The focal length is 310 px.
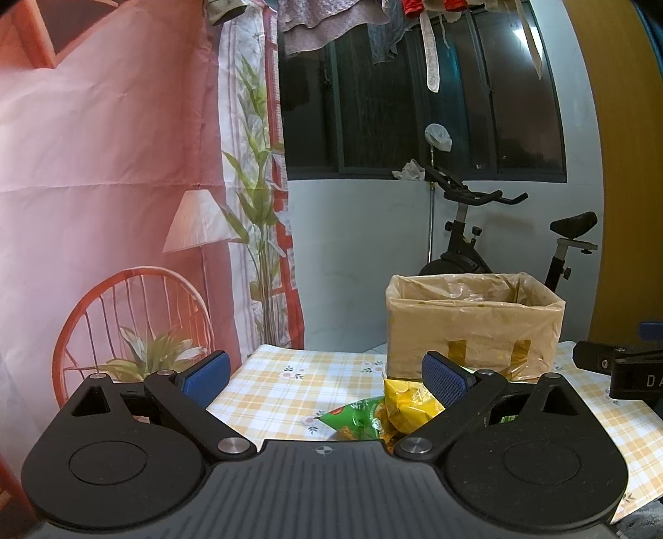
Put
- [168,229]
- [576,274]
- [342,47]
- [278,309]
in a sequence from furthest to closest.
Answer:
[342,47], [576,274], [278,309], [168,229]

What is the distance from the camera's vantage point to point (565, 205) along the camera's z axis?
1147mm

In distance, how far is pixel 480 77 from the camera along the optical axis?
1.435 m

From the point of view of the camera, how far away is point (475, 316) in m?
0.413

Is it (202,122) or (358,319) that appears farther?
(358,319)

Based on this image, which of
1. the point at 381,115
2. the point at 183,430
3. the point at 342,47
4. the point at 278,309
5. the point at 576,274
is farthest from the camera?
the point at 381,115

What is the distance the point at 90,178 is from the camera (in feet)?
1.105

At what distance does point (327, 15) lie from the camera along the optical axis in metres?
0.852

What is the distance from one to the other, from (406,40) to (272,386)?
92.40 inches

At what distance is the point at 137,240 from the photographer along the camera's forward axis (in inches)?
17.35

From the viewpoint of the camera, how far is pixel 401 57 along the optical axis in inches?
68.29

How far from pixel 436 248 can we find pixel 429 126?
80.6 cm

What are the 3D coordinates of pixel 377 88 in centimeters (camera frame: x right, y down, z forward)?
(33.6, -122.3, 168.8)

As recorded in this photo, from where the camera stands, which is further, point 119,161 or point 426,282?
point 426,282

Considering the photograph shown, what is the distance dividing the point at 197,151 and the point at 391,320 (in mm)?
506

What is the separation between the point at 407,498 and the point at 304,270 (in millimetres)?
1394

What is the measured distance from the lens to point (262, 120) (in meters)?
0.832

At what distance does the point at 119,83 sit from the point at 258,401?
25.15 inches

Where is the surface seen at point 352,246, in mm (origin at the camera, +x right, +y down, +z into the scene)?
(144, -171, 1572)

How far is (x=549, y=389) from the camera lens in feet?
0.242

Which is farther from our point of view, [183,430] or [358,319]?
[358,319]

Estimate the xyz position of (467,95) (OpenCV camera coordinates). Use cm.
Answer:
(93.7, -121.1, 161.2)
